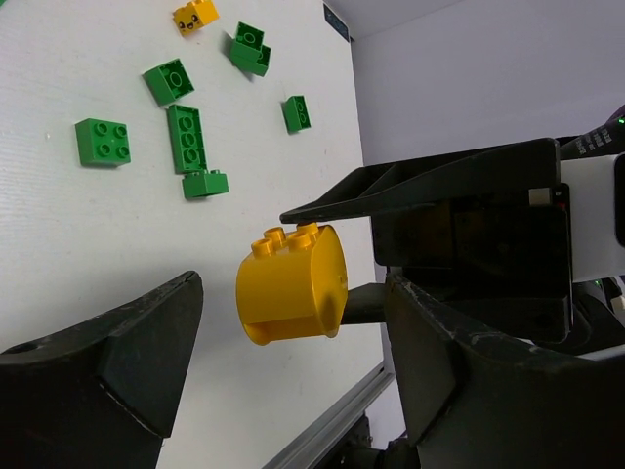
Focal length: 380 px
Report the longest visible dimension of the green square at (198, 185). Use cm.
about 4.4 cm
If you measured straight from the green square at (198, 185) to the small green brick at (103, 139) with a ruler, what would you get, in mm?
about 97 mm
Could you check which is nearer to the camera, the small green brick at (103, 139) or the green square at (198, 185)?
the small green brick
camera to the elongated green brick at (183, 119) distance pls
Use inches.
about 14.7 in
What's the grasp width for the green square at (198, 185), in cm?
about 2.2 cm
